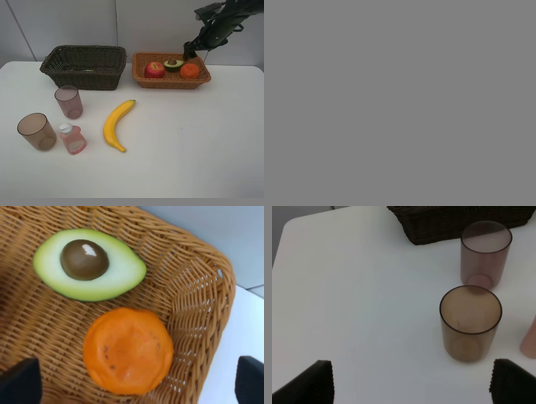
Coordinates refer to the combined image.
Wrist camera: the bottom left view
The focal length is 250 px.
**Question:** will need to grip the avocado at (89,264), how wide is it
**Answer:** About 3.3 inches.

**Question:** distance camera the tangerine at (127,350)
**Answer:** About 7.4 inches.

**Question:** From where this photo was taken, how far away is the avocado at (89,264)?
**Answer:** About 7.8 inches.

